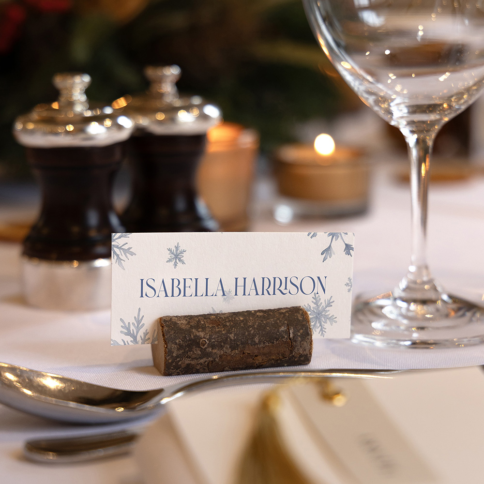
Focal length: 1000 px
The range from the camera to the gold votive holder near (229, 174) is 59.6 centimetres.
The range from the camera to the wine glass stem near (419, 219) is 42.6 centimetres.
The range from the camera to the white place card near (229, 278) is 38.9 centimetres.
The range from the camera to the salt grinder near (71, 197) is 45.5 centimetres.
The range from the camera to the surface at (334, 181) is 64.7 centimetres.
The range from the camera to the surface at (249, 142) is 60.1 centimetres.
